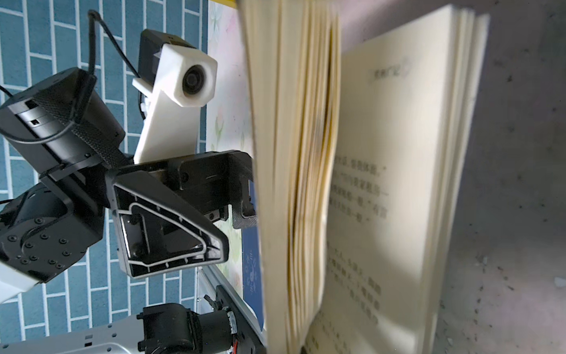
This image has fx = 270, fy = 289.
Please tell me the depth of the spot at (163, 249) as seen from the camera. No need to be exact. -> 6 inches, roughly.
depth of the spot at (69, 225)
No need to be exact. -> The spot at (69, 225) sits about 8 inches away.
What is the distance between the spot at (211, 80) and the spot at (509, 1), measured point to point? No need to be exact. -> The distance is about 6 inches.
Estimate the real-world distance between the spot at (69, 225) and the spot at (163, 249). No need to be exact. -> approx 4 inches
